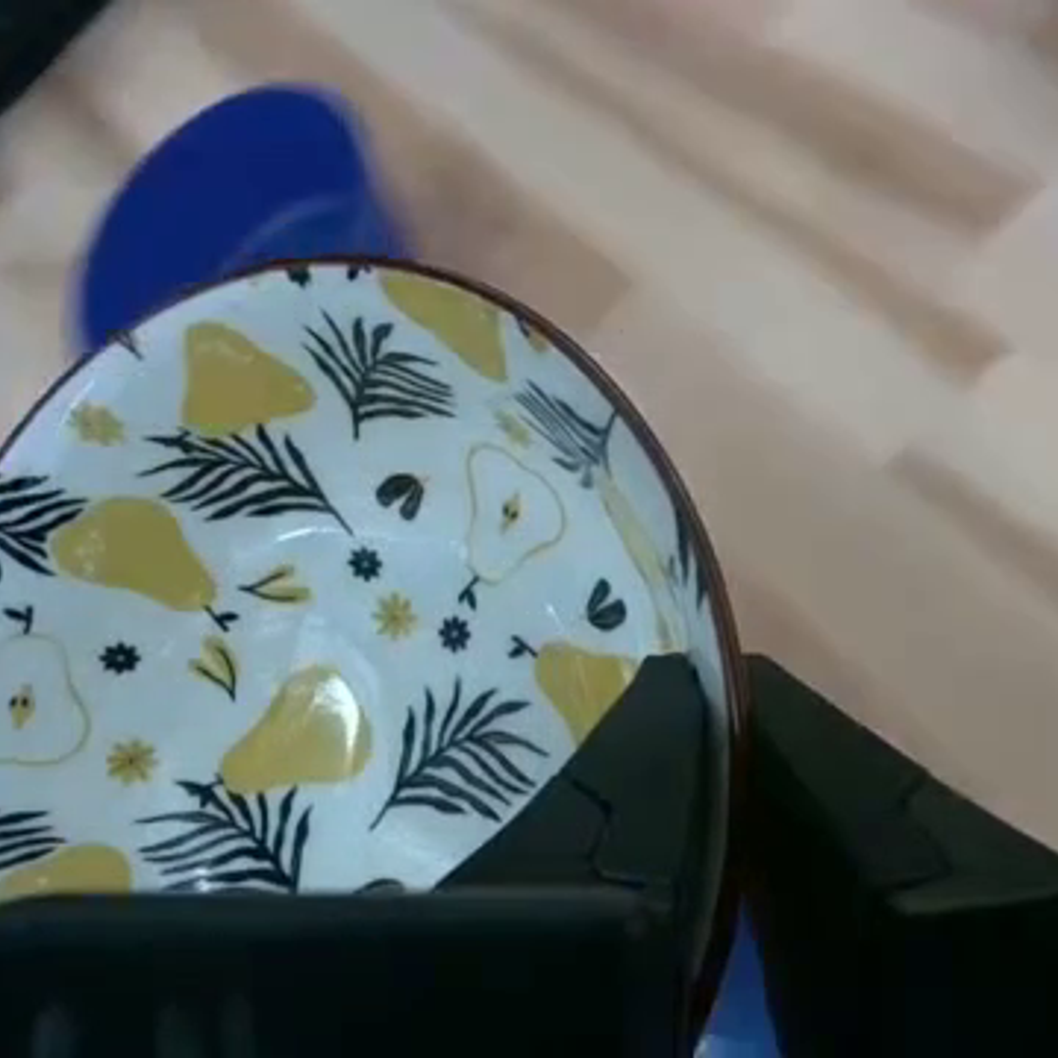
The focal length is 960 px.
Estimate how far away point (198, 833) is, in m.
0.146
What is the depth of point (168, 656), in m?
0.151
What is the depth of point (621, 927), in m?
0.035
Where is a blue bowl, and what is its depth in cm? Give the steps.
Location: (248, 192)
Edges: (91, 245), (364, 162)
Apparent size = √((364 − 91)² + (245 − 162)²) = 285 px
Actual size ≈ 10.0 cm
Distance = focal length × actual size ÷ apparent size = 960 × 10.0 ÷ 285 = 33.7 cm
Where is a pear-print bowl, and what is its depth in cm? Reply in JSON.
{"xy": [324, 562], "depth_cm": 15.1}
